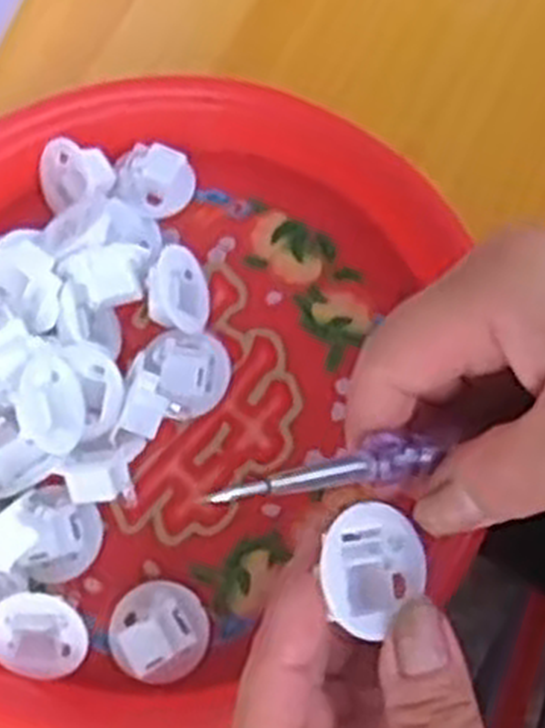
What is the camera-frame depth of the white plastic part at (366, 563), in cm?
27.8
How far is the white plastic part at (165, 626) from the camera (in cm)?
36.6
